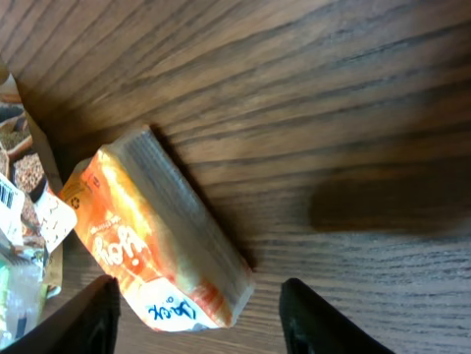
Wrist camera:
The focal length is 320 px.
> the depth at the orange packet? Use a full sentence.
From the viewpoint of this photo, the orange packet is 10.6 cm away.
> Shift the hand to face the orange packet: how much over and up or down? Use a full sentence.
Aiming the tool tip at the orange packet without moving forward requires 1.7 cm to the left and 1.0 cm up.
